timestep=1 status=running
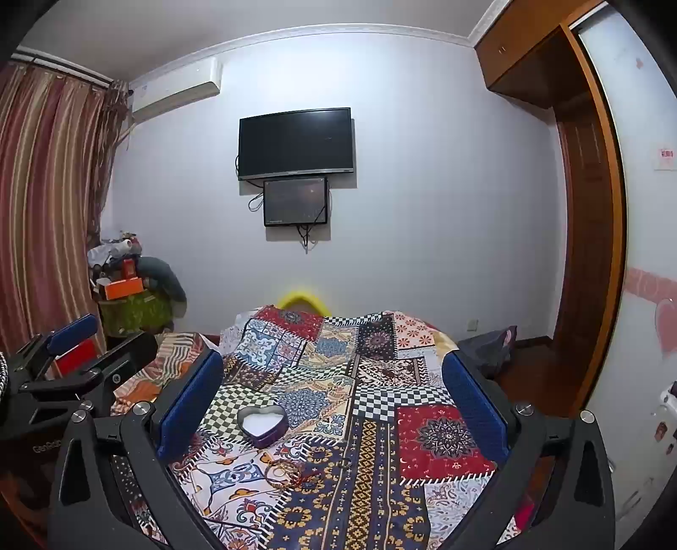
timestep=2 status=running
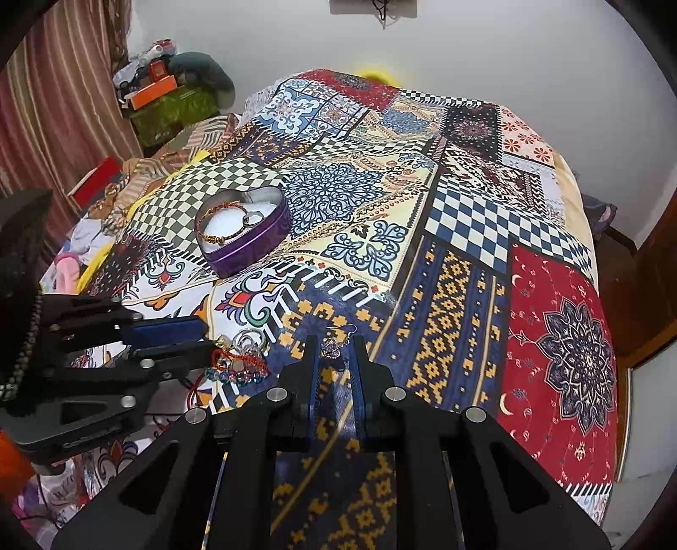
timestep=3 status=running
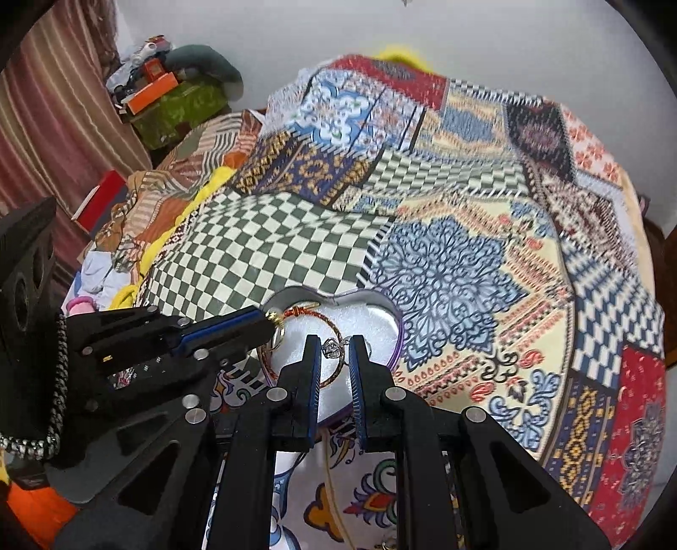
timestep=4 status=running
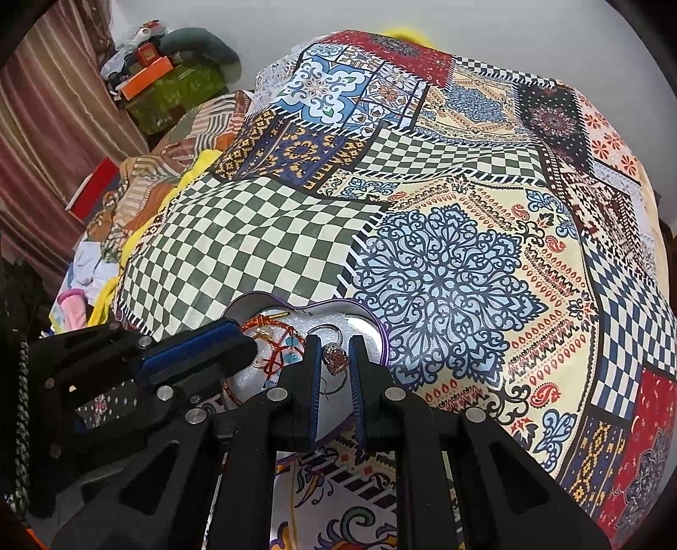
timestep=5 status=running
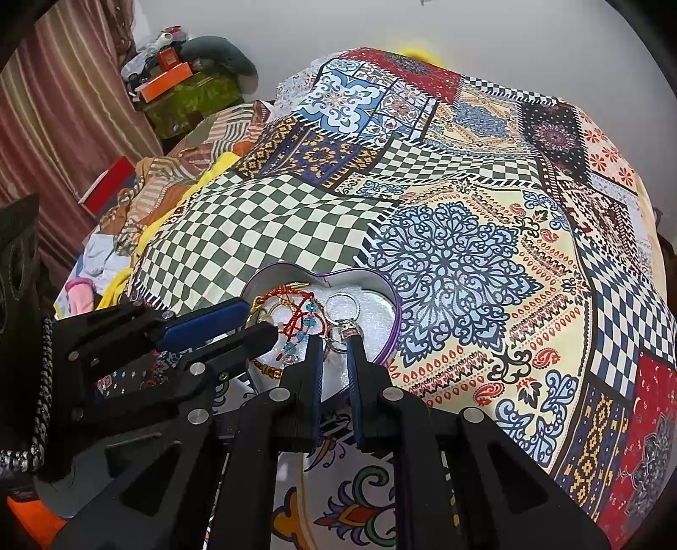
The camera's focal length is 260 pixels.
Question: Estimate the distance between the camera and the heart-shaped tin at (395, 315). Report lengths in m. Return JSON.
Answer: {"value_m": 0.13}

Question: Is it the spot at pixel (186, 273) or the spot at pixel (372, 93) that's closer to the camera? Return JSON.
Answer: {"value": "spot at pixel (186, 273)"}

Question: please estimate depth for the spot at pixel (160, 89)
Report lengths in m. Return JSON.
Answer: {"value_m": 0.83}

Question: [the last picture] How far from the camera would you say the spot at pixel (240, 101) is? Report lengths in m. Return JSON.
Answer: {"value_m": 1.31}

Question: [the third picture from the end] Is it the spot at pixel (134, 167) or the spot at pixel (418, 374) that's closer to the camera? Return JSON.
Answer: {"value": "spot at pixel (418, 374)"}

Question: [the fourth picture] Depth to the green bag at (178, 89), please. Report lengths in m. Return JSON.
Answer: {"value_m": 0.90}

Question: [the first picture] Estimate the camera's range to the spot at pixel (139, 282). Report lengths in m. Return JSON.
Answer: {"value_m": 1.36}

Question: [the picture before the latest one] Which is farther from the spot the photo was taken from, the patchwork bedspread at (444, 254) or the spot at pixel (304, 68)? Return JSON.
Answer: {"value": "spot at pixel (304, 68)"}

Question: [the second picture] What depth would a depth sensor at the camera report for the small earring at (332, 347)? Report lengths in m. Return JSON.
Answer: {"value_m": 0.15}

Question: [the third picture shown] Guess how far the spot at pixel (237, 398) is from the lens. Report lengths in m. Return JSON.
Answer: {"value_m": 0.18}

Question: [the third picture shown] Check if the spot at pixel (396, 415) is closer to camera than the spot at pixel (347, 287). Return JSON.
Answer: {"value": true}

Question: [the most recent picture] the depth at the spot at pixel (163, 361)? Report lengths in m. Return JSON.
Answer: {"value_m": 0.17}

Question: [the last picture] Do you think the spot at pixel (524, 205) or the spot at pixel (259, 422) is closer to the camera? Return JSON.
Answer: {"value": "spot at pixel (259, 422)"}

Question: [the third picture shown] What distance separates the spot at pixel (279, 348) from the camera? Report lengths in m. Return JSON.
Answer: {"value_m": 0.18}

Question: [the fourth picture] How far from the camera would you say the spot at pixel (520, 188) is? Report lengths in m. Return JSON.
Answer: {"value_m": 0.17}

